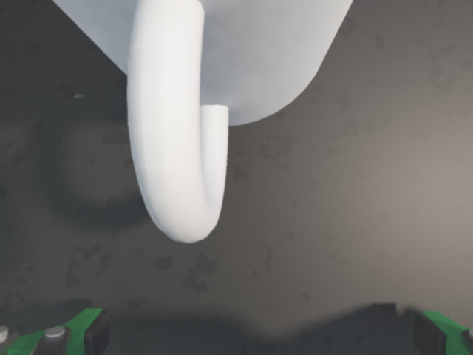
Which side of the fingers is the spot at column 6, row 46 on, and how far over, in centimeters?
left 9.7 cm
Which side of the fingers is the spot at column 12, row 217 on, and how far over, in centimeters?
left 9.2 cm
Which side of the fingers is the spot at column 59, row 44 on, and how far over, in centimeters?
left 7.6 cm
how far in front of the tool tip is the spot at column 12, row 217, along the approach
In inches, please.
1.0 in
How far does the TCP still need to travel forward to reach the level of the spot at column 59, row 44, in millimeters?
35 mm
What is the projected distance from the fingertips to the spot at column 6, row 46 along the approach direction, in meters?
0.036 m
